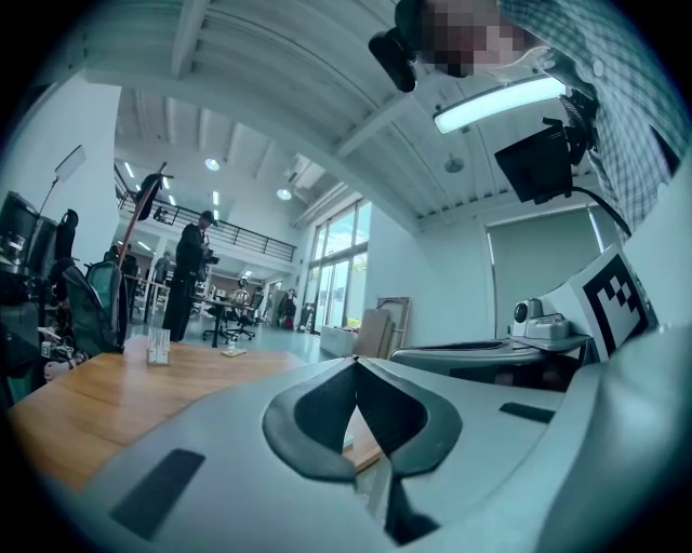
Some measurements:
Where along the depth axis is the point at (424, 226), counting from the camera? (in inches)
Roughly 106.6 in
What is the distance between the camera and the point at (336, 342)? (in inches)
Roughly 117.9 in
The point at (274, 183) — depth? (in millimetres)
Roughly 4908 mm
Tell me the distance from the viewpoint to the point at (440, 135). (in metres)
Roughly 1.289 m
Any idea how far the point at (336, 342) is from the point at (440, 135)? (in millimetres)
Roughly 3491 mm
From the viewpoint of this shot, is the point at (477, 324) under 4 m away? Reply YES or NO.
YES
